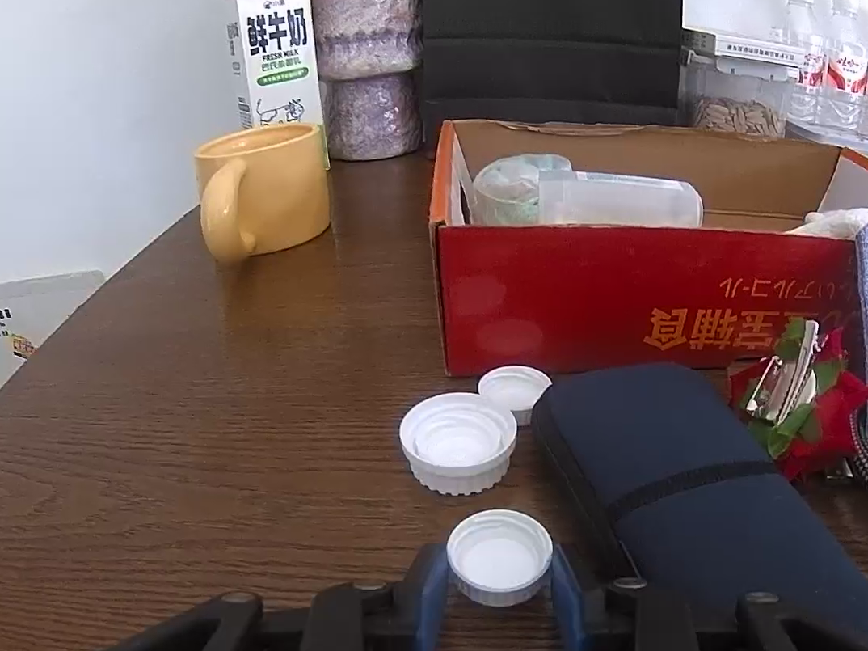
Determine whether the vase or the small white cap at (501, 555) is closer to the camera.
the small white cap
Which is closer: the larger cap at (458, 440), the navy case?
the navy case
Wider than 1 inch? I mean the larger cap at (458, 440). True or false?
true
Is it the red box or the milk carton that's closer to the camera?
the red box
